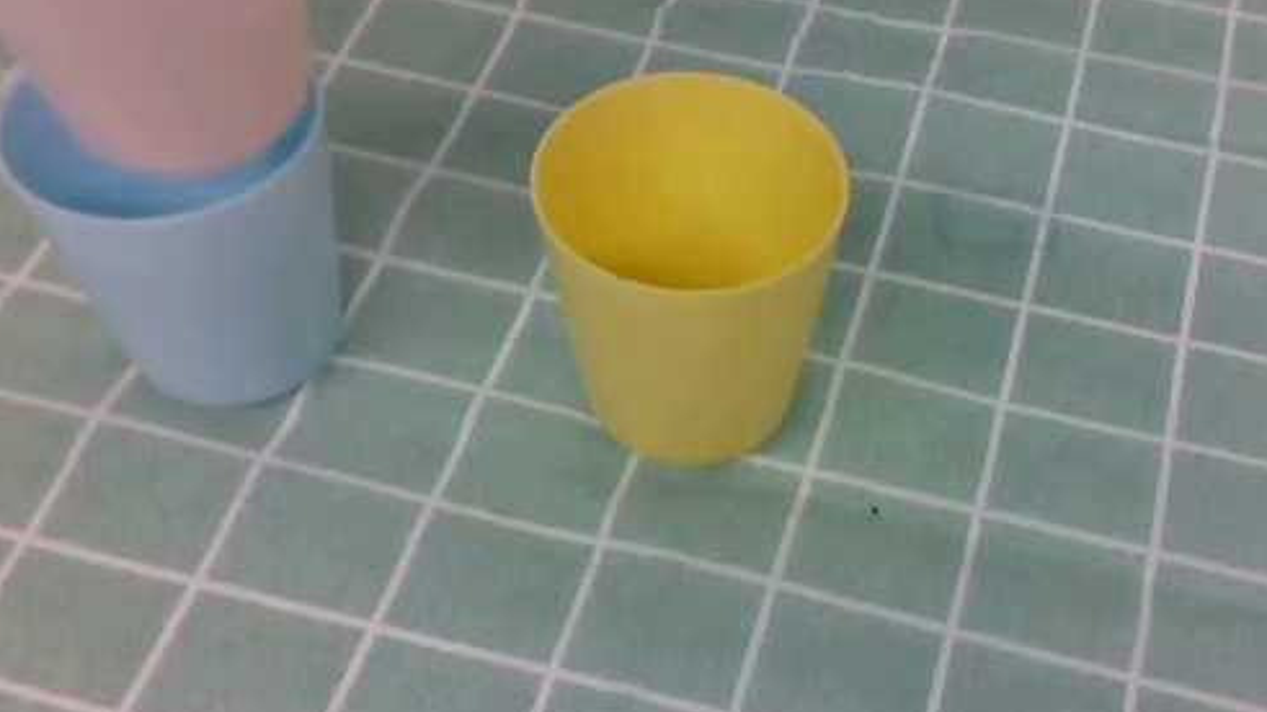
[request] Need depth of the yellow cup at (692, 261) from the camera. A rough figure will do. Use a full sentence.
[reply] Along the camera's viewing axis, the yellow cup at (692, 261) is 0.45 metres out.
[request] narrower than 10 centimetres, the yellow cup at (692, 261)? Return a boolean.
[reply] true
